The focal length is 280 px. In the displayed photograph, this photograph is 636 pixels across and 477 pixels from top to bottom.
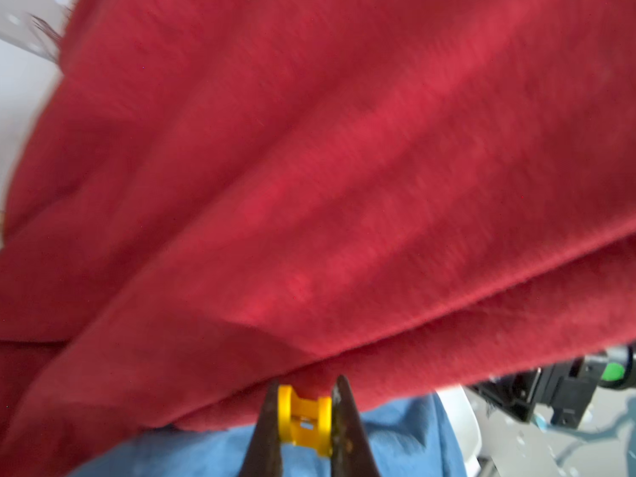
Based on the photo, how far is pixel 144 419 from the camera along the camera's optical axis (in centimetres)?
13.6

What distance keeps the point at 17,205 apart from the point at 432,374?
0.28 m

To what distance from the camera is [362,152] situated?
0.09 metres

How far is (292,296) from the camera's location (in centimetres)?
10.3

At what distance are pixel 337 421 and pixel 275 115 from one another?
110 millimetres

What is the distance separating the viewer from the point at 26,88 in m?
0.32

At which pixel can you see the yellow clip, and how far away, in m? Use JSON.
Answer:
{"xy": [305, 420], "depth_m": 0.084}

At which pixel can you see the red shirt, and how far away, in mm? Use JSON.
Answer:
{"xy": [332, 181], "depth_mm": 98}

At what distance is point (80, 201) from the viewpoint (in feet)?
0.59

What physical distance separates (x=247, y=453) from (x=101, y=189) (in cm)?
18.2

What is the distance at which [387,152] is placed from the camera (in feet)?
0.30

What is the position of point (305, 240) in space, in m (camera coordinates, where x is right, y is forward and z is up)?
(-0.005, 0.102, -0.001)

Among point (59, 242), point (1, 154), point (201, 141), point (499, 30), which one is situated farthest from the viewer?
point (1, 154)

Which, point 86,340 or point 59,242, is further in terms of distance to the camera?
point 59,242

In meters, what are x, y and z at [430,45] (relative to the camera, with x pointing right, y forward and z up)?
(0.032, 0.084, 0.052)

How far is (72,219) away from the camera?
18.1cm

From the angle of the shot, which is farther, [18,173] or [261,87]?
[18,173]

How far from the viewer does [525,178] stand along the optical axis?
0.261 ft
